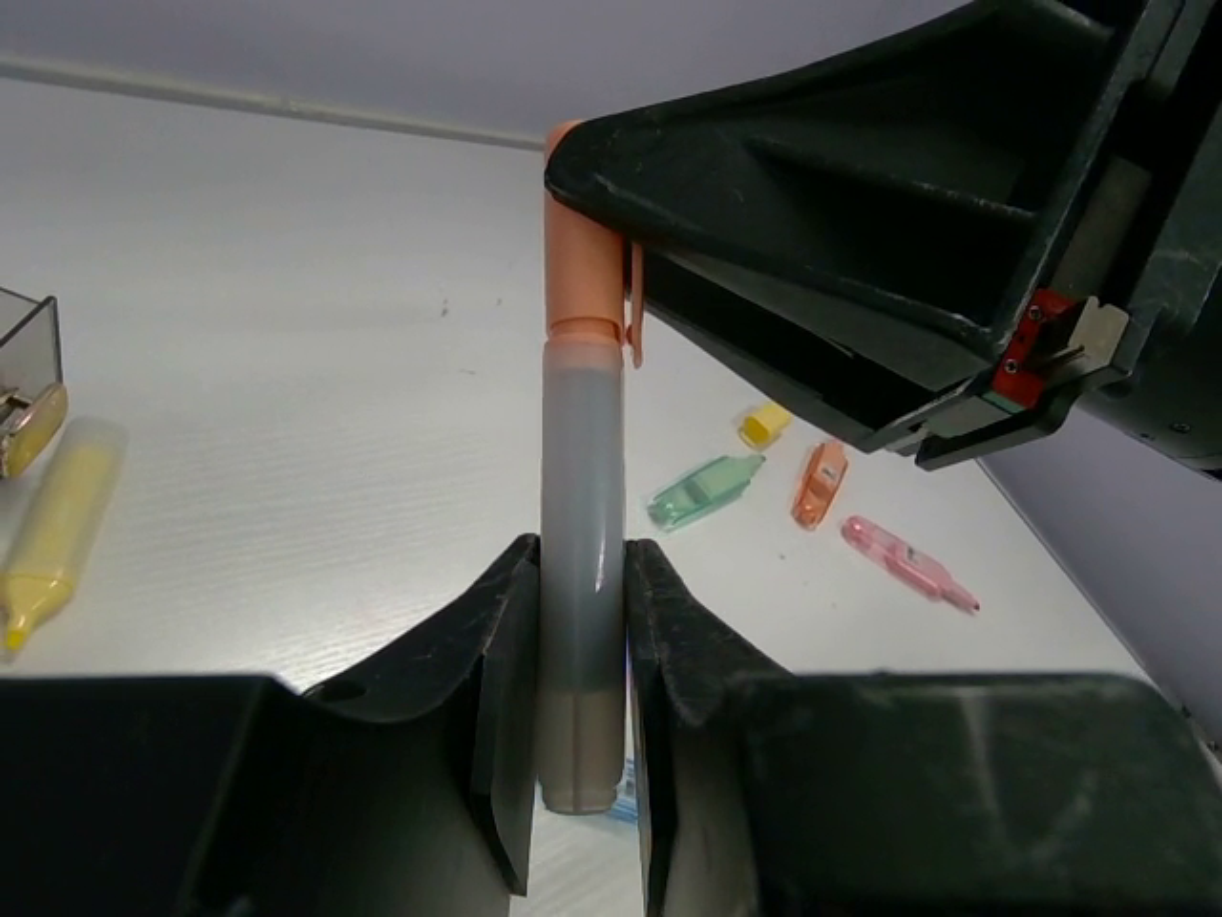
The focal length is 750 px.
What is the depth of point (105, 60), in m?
0.481
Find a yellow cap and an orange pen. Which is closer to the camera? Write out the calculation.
Yellow cap: pixel (760, 428), depth: about 53.3 cm
Orange pen: pixel (587, 533), depth: about 12.2 cm
Compare the depths: 12.2 < 53.3
Answer: orange pen
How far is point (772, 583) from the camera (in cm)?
46.3
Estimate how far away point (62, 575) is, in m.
0.277
